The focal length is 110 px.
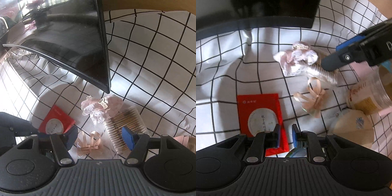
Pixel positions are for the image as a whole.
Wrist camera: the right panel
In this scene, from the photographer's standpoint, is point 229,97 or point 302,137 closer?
point 302,137

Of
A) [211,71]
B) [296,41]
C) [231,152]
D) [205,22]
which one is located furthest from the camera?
[296,41]

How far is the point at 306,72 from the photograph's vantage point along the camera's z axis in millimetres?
205

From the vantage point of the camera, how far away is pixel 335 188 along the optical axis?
3.5cm

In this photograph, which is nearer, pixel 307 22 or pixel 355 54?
pixel 355 54

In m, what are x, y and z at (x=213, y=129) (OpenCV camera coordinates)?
(-0.094, 0.037, 0.104)

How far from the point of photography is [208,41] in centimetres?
14.8

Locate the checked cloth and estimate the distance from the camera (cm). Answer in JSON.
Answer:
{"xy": [202, 72], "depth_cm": 13.7}

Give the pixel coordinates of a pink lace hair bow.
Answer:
(297, 60)

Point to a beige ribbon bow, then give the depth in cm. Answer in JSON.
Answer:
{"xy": [313, 102], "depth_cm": 19.2}

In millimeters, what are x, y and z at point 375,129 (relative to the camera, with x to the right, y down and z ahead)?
(211, 79, 224)

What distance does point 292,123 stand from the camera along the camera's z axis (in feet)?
0.582

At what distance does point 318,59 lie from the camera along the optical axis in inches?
8.49

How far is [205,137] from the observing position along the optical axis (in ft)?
0.321

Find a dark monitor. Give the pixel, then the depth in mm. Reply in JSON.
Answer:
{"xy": [254, 15], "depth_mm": 112}

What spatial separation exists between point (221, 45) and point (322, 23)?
0.221 m

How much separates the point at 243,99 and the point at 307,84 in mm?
112

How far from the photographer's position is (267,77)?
188mm

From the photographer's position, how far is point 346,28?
0.823ft

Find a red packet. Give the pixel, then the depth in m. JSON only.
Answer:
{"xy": [261, 114], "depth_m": 0.159}

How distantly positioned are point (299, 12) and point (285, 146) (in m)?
0.199

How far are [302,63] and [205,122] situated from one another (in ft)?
0.561
